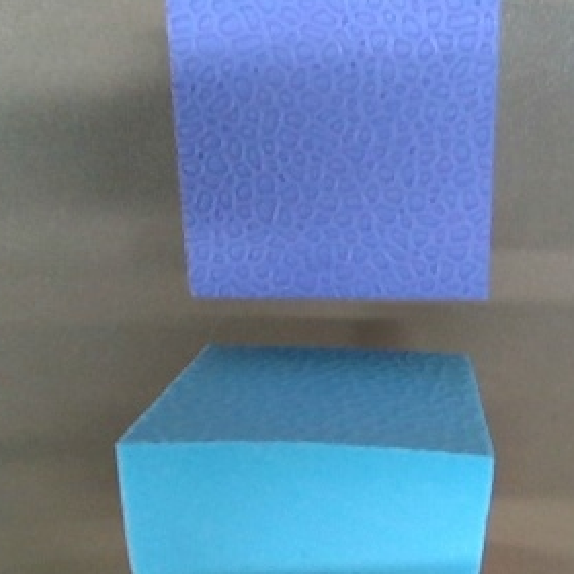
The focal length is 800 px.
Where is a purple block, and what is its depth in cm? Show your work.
Pixel: (333, 97)
Edge pixels: (177, 138), (493, 138)
Apparent span = 493 - 177 = 316 px
Real span: about 5.8 cm
Distance from the camera = focal length * real span / apparent span = 800 * 5.8 / 316 = 14.7 cm
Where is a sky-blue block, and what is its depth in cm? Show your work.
Pixel: (306, 486)
Edge pixels: (130, 553), (478, 567)
Apparent span = sqrt((478 - 130)^2 + (567 - 553)^2) = 348 px
Real span: about 5.8 cm
Distance from the camera = focal length * real span / apparent span = 800 * 5.8 / 348 = 13.3 cm
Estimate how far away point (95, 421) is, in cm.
23.9
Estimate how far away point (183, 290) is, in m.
0.223
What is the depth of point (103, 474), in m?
0.246
